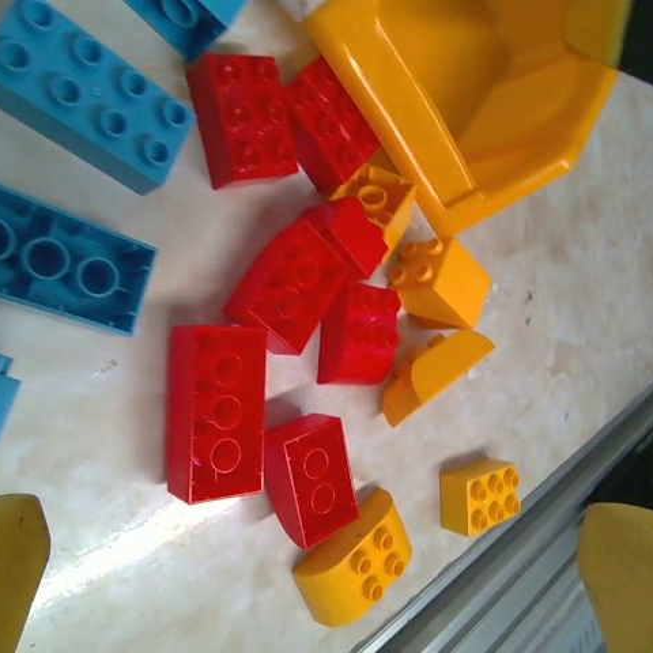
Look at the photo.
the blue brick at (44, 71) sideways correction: 3.3 inches to the left
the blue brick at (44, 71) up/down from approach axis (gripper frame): 2.8 inches up
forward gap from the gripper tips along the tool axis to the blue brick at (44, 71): 4.5 inches
